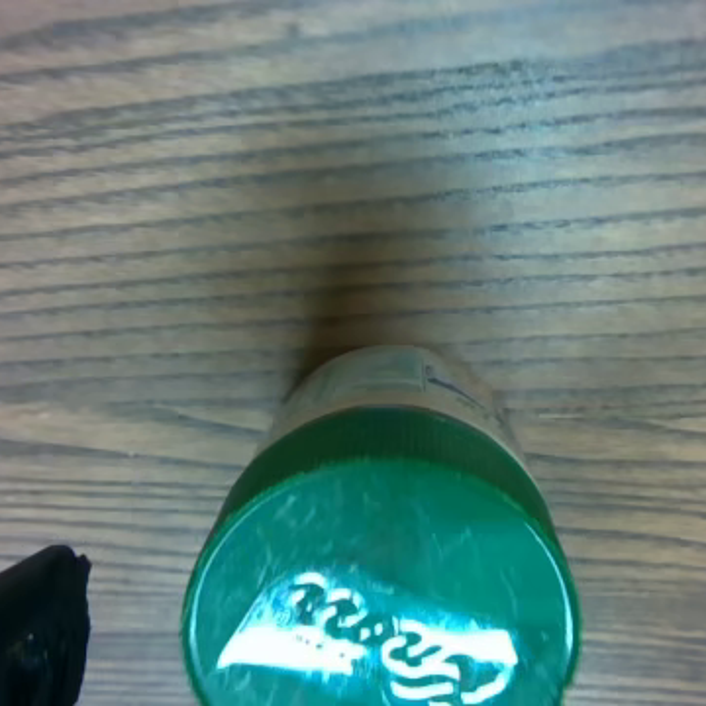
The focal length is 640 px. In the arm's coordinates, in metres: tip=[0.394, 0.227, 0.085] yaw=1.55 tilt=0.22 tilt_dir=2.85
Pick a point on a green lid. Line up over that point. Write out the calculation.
Green lid: at (379, 595)
Going straight down, the gripper lands at: (421, 573)
Gap right in the picture ≈ -0.007 m
Gap up in the picture ≈ -0.003 m
Picture right, in the arm's axes = (cos(yaw), sin(yaw)) = (cos(1.55), sin(1.55)) = (0.021, 1.000)
Picture up, in the arm's axes = (-sin(yaw), cos(yaw)) = (-1.000, 0.021)
Move = gap right * picture right + gap up * picture up = -0.007 * (0.021, 1.000) + (-0.003) * (-1.000, 0.021) = (0.003, -0.007) m
Goal = tip + move = (0.394, 0.227) + (0.003, -0.007) = (0.397, 0.220) m
Distance to move = sqrt(0.003^2 + (-0.007)^2) = 0.008 m
Lined up before the move (within 0.02 m)? 0.008 < 0.02, so yes
